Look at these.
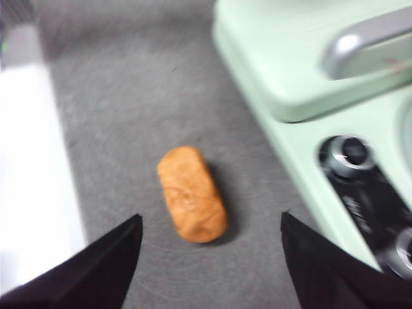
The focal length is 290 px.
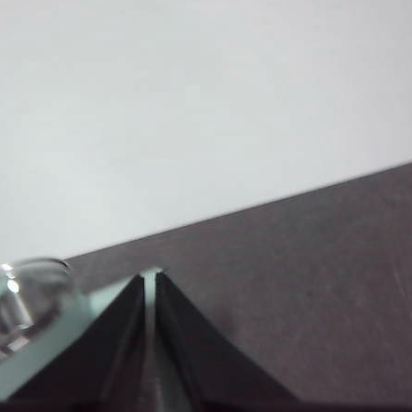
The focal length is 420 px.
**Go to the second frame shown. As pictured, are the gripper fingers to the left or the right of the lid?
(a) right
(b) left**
a

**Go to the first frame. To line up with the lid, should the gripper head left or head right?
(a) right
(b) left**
a

